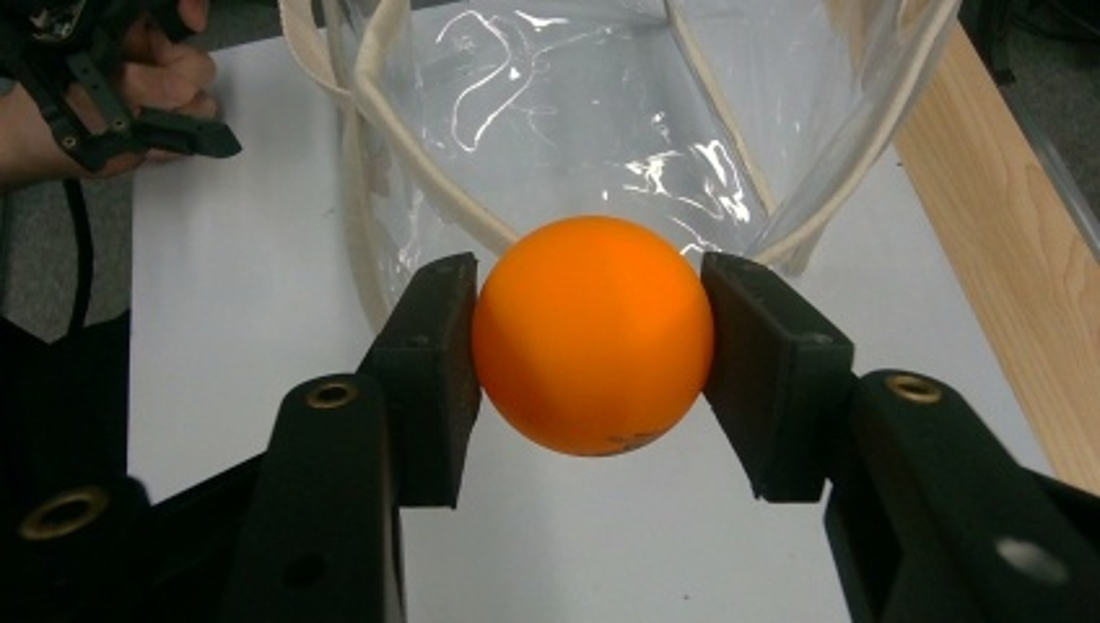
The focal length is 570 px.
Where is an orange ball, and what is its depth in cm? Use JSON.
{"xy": [592, 328], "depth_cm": 8.9}
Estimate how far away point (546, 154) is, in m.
0.37
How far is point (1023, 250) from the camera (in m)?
0.35
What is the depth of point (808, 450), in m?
0.08
